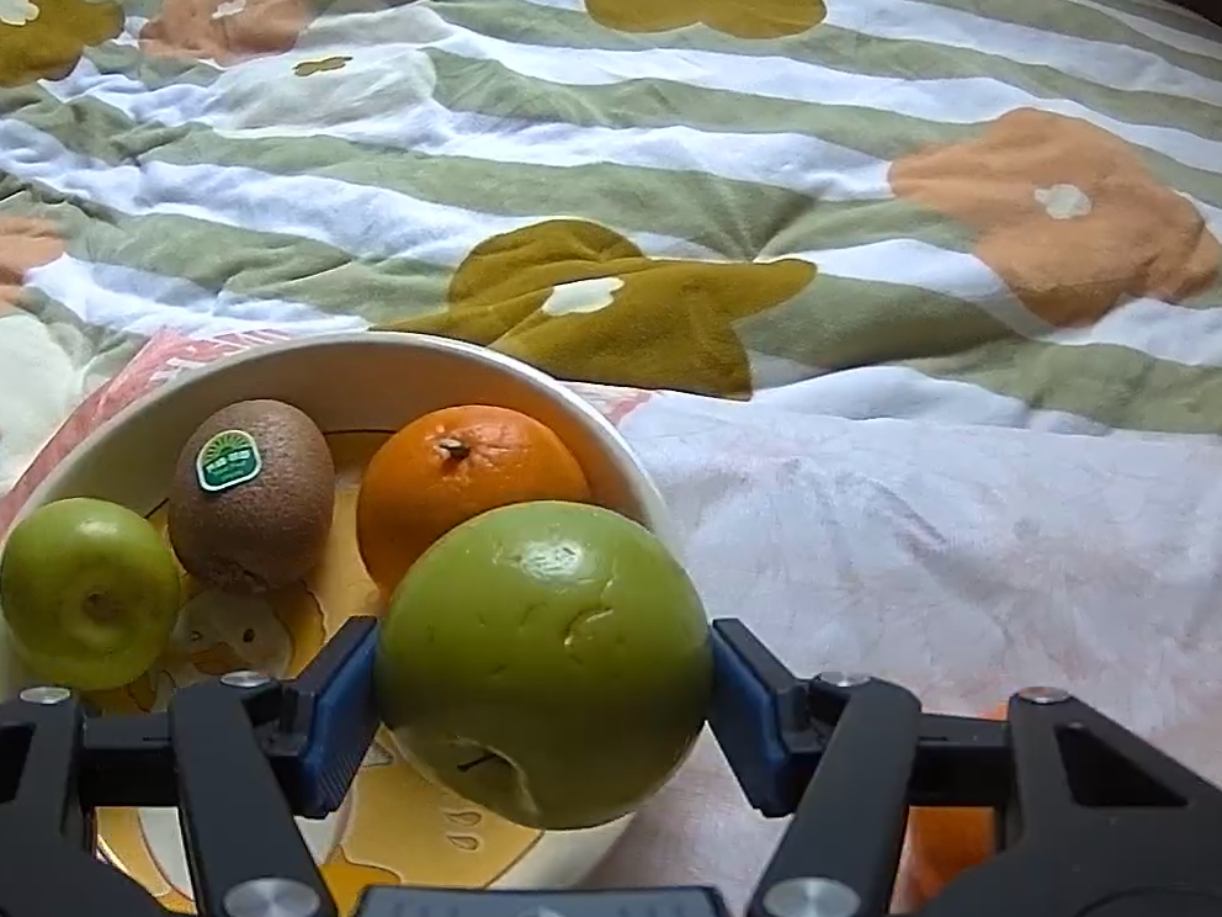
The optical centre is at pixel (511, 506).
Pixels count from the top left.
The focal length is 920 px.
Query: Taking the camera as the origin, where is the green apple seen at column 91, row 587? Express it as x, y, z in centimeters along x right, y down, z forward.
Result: [-11.4, 4.3, 21.4]
